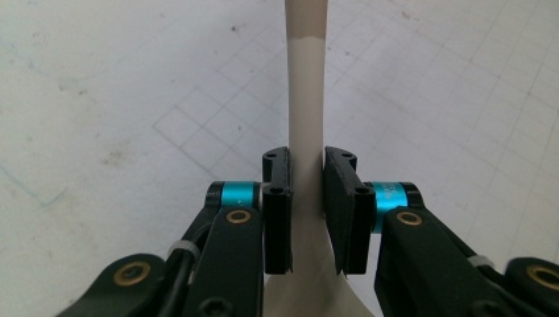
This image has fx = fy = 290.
Tell which is farther away: the spatula at (306, 99) or the spot at pixel (361, 20).
(1) the spatula at (306, 99)
(2) the spot at pixel (361, 20)
(2)
Tell which is farther away: the spot at pixel (133, 233) or the spot at pixel (441, 98).
(1) the spot at pixel (133, 233)
(2) the spot at pixel (441, 98)
(2)
Tell which is farther away: the spot at pixel (170, 54) or the spot at pixel (32, 135).
(1) the spot at pixel (170, 54)
(2) the spot at pixel (32, 135)
(1)
I'm checking: the spot at pixel (108, 152) further than 0.1 metres from the camera?
(1) Yes
(2) No
(1)
Depth estimate for the spot at pixel (493, 153), please.
(1) 0.191 metres
(2) 0.109 metres
(1)
Let me check the distance from the spot at pixel (108, 152) to the spatula at (306, 99).
(1) 0.530 metres
(2) 0.133 metres
(3) 0.266 metres
(4) 1.057 metres
(2)
Taking depth into account, what's the distance between the spot at pixel (133, 233) and the spot at pixel (32, 135)?
(1) 0.185 metres
(2) 0.091 metres
(2)
